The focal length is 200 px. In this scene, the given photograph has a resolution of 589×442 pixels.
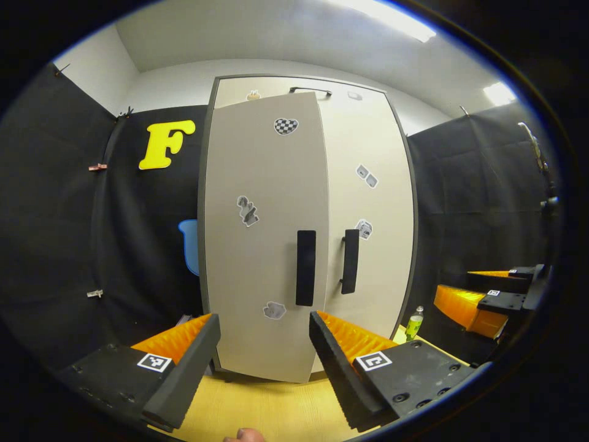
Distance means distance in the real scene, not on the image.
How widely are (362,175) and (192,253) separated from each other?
84.0cm

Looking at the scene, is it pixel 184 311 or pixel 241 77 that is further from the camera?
pixel 184 311

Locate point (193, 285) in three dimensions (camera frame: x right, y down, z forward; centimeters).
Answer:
(-49.4, 37.3, 83.6)

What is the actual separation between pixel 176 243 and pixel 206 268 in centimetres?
58.3

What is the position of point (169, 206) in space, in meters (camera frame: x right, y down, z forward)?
(-0.608, -0.083, 0.815)

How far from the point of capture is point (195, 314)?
2.687ft

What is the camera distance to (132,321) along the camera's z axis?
0.627 meters

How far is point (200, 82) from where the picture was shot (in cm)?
89.4

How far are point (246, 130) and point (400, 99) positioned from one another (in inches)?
58.85

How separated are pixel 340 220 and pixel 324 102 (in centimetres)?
35.1

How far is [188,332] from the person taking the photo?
0.097 metres

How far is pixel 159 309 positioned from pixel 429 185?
57.27 inches

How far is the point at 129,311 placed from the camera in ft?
2.066

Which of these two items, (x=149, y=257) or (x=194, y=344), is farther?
(x=149, y=257)

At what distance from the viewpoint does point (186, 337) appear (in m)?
0.090

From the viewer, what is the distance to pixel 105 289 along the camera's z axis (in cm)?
55.7

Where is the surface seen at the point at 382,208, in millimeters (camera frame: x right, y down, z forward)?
(200, -32, 411)

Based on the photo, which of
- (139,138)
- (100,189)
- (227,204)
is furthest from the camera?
(139,138)

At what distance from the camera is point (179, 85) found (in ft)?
2.783

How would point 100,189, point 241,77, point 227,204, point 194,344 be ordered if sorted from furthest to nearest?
1. point 100,189
2. point 241,77
3. point 227,204
4. point 194,344

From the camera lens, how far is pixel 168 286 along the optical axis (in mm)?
774

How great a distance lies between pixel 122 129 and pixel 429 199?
1.651m

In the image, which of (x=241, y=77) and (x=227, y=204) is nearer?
(x=227, y=204)
